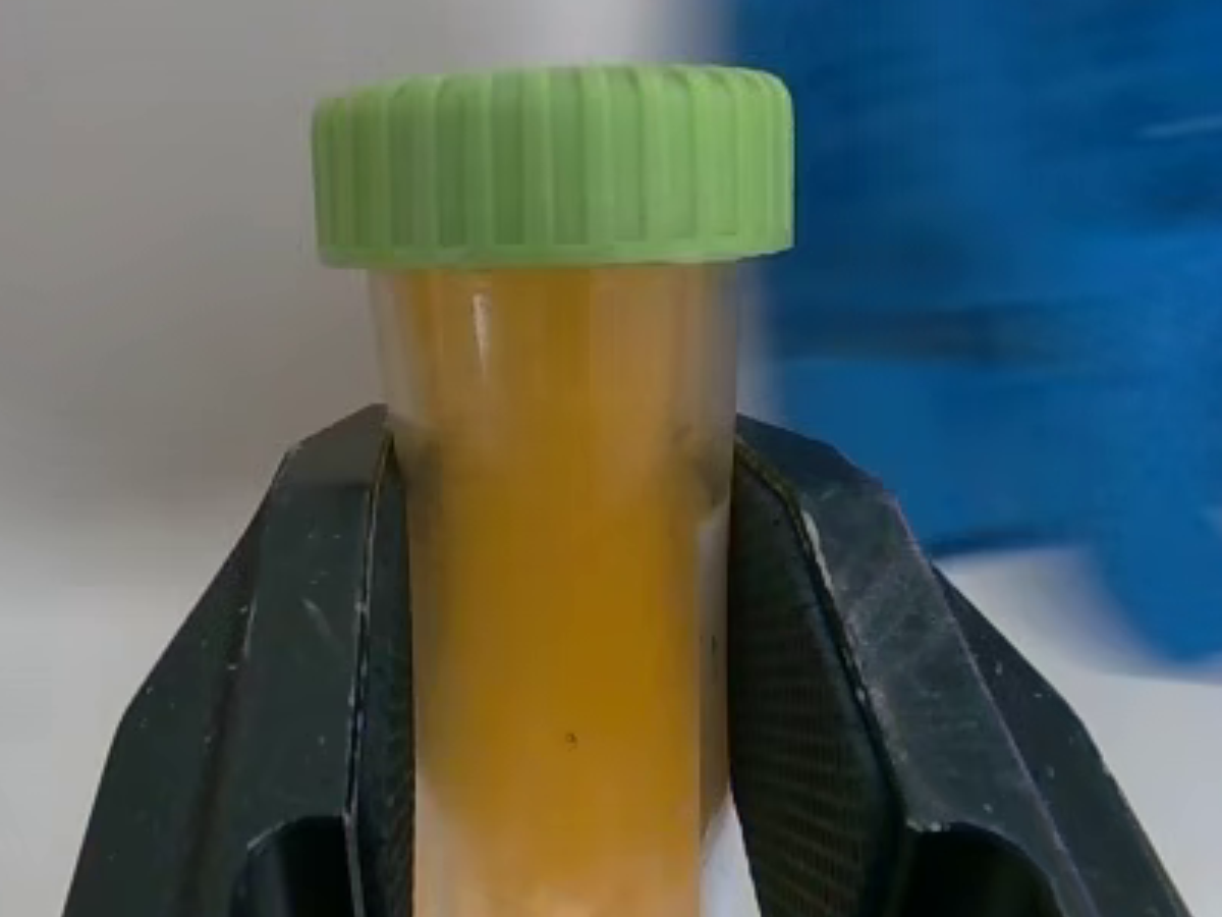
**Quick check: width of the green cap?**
1.2 centimeters, roughly.

